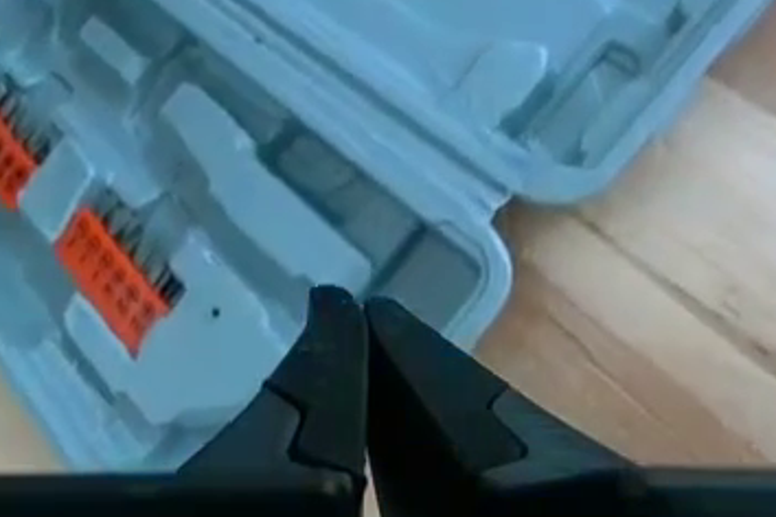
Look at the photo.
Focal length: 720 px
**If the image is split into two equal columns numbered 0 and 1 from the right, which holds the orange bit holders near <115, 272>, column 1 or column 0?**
column 1

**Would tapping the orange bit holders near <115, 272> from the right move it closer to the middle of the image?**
no

